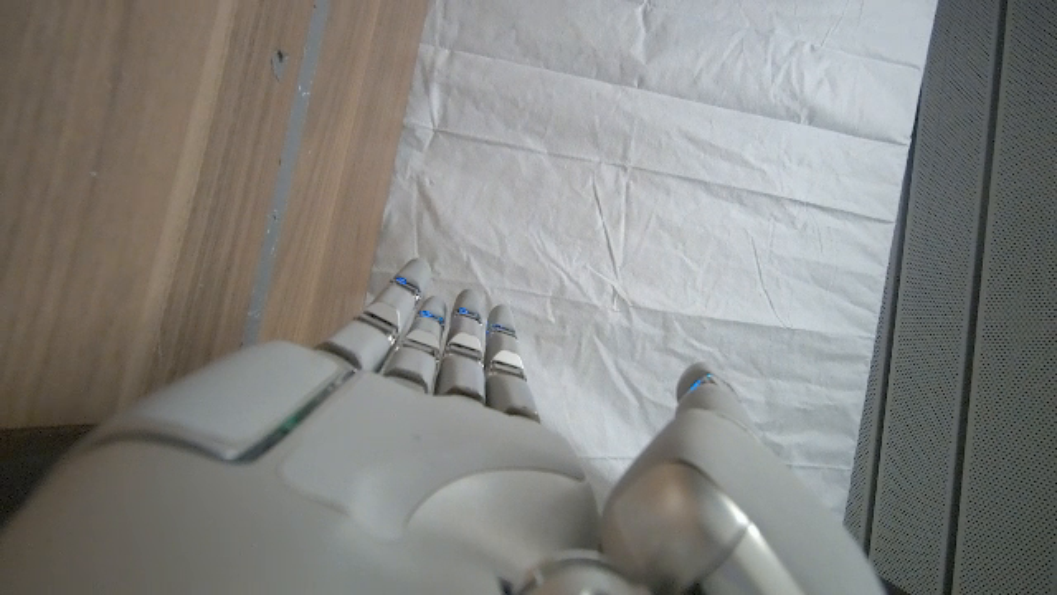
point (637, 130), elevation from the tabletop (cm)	33.8
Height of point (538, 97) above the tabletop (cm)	18.0
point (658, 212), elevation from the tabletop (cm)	39.4
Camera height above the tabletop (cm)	13.6
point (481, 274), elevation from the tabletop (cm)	14.5
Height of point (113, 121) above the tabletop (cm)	0.0
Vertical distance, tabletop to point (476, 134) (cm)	10.2
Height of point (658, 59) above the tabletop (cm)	34.9
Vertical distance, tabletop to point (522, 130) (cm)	16.5
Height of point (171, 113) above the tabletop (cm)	0.0
